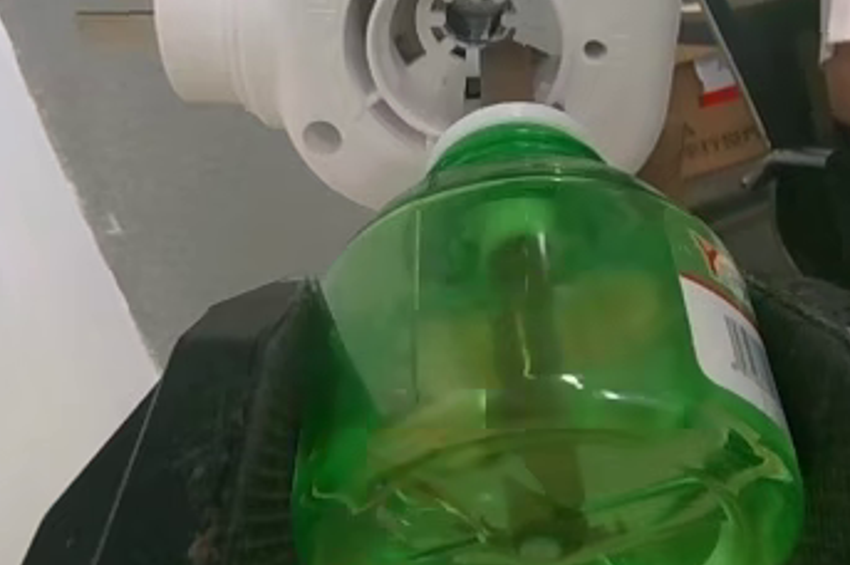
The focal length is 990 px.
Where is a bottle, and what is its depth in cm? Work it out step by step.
Pixel: (548, 452)
Endpoints: (318, 379), (769, 379)
Apparent size = 769 − 318 = 451 px
Physical size ≈ 3.8 cm
Depth = focal length × physical size / apparent size = 990 × 3.8 / 451 = 8.3 cm
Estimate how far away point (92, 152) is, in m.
0.691
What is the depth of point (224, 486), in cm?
6.4
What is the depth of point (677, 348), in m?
0.079
